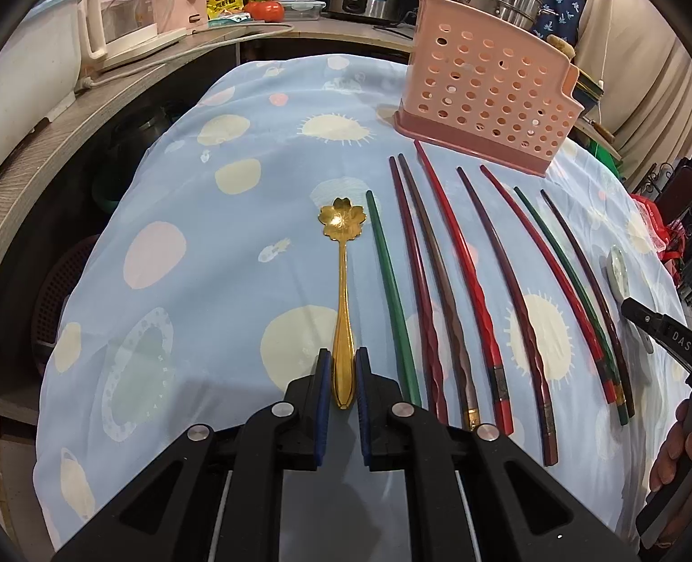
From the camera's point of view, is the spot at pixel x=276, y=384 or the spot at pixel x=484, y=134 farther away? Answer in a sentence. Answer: Between the spot at pixel x=484, y=134 and the spot at pixel x=276, y=384, the greater distance from the camera belongs to the spot at pixel x=484, y=134.
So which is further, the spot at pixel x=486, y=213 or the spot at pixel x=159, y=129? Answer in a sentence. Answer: Between the spot at pixel x=486, y=213 and the spot at pixel x=159, y=129, the greater distance from the camera belongs to the spot at pixel x=159, y=129.
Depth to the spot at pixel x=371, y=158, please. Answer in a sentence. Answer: Measured from the camera, the spot at pixel x=371, y=158 is 0.209 m away.
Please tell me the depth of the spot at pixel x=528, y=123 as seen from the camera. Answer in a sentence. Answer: From where the picture was taken, the spot at pixel x=528, y=123 is about 0.196 m away.
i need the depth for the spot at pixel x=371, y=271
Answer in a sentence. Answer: In this image, the depth of the spot at pixel x=371, y=271 is roughly 0.154 m.
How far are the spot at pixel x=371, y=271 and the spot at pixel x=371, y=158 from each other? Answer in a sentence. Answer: The distance separating the spot at pixel x=371, y=271 and the spot at pixel x=371, y=158 is roughly 0.108 m.
